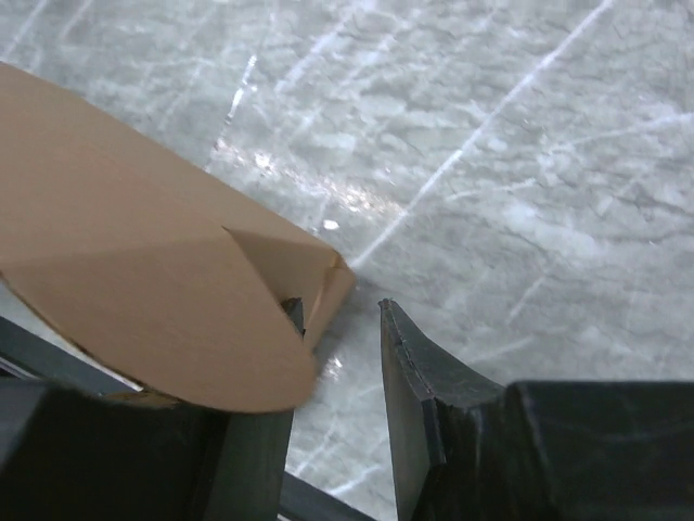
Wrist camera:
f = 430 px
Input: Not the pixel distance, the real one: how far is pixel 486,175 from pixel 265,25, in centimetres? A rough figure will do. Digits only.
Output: 16
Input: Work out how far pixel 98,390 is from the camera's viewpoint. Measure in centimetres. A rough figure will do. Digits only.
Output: 26
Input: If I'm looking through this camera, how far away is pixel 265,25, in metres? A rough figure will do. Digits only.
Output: 0.26
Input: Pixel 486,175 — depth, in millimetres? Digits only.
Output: 224
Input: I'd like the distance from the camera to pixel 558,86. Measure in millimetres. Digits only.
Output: 222
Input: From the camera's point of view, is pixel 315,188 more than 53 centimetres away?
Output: no
